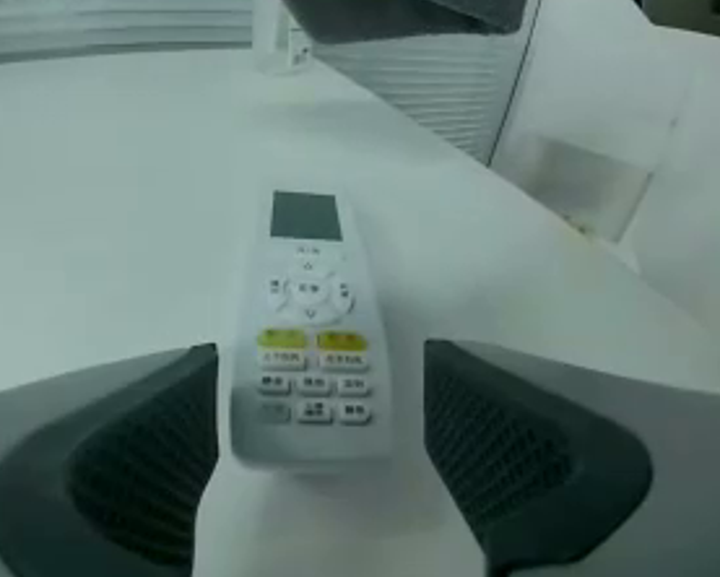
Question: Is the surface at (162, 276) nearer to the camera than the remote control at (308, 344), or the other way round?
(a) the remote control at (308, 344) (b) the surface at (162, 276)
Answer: (a)

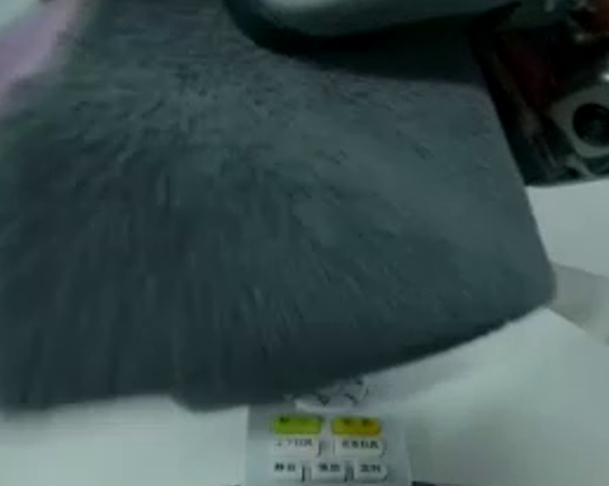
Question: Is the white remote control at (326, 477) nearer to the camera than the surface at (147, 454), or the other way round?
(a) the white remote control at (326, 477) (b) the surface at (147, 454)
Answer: (a)

